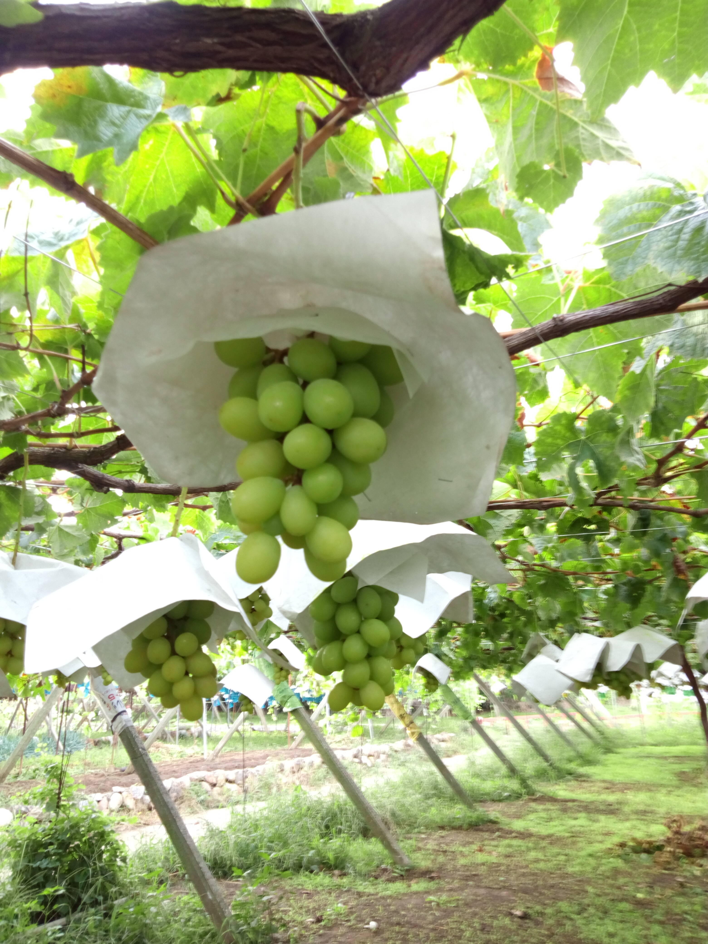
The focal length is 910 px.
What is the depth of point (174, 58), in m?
0.669
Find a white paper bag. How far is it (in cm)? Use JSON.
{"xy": [320, 296], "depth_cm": 56.4}
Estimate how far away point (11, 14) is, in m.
0.646
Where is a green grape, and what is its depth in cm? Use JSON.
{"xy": [244, 420], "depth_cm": 61.3}
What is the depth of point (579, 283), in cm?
132.1
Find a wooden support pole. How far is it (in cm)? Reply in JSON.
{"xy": [351, 787], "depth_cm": 492.1}
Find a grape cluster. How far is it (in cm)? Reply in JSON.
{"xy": [305, 445], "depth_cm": 58.1}
